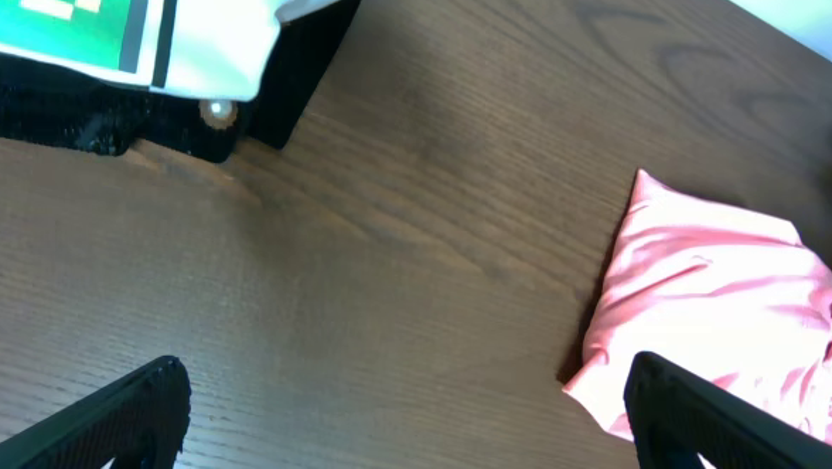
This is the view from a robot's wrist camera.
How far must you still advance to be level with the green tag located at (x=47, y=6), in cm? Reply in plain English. The along-axis distance from the fingertips to the green tag located at (x=47, y=6) works out to 14.1 cm.
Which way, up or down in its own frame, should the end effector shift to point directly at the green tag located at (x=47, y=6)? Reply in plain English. For pointing at the green tag located at (x=47, y=6), the required vertical shift in the gripper's own frame is up.
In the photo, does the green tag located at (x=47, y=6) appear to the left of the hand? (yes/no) yes
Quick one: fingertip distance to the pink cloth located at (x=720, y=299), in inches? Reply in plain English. The distance separating the pink cloth located at (x=720, y=299) from the fingertips is 14.9 in.
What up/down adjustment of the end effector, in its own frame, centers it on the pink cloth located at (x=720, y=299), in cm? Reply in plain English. In gripper coordinates, the vertical correction needed to align with the pink cloth located at (x=720, y=299) is 15.0 cm down.
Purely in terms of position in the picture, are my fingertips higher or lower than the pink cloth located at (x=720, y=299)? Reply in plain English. In the picture, the fingertips appear lower than the pink cloth located at (x=720, y=299).
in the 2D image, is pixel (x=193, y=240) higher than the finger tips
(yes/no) Yes.
